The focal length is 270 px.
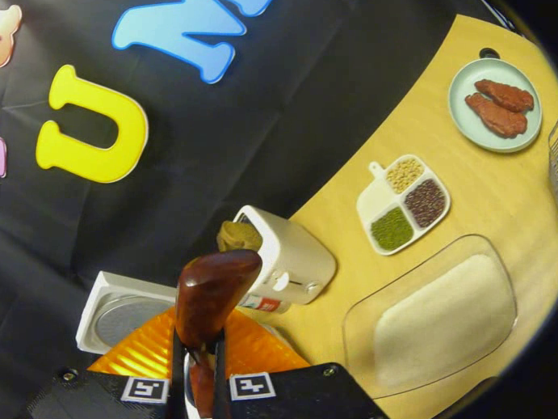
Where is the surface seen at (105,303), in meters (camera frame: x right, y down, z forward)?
(-0.261, 0.180, 0.320)

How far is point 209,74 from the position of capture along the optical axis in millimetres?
467

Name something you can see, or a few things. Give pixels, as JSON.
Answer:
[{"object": "clear plastic rice tub", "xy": [432, 319]}]

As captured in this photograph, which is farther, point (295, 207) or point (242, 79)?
point (295, 207)

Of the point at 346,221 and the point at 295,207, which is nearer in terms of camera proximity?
the point at 346,221

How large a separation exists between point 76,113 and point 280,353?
0.657m

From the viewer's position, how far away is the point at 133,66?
0.411 meters

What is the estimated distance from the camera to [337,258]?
0.517 m

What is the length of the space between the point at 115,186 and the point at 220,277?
645 millimetres

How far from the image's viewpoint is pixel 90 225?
62.0 cm

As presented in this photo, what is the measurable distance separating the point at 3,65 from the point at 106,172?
19.82 inches

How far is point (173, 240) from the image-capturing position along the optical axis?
2.349 ft

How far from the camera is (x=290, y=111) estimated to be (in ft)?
1.818

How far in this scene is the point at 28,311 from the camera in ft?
1.663

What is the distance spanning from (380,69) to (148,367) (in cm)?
69.5

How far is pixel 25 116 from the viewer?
0.377 meters

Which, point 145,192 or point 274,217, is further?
point 145,192

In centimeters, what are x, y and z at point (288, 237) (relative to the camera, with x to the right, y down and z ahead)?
(1.8, 5.4, 45.1)
